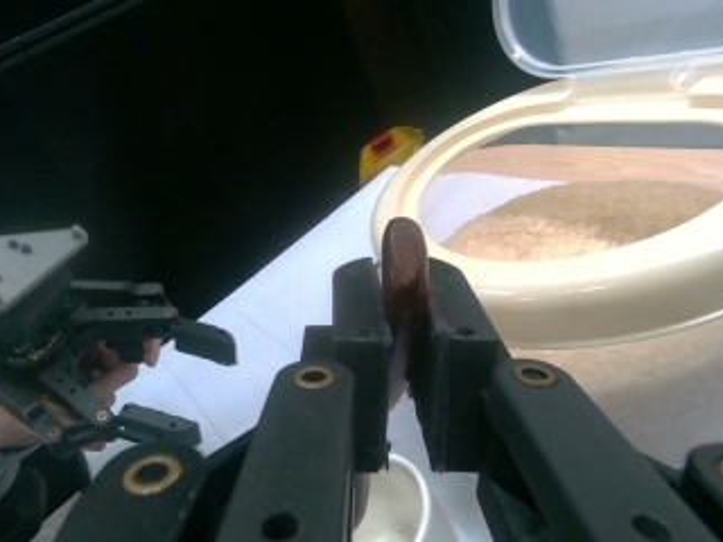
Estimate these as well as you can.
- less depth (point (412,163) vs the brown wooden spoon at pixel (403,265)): the brown wooden spoon at pixel (403,265)
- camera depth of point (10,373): 25.6cm
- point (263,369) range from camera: 45.6cm
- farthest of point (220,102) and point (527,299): point (220,102)
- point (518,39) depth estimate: 29.6cm
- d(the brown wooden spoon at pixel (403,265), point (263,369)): 39.0cm
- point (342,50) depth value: 139.7cm
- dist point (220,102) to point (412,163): 106.9cm
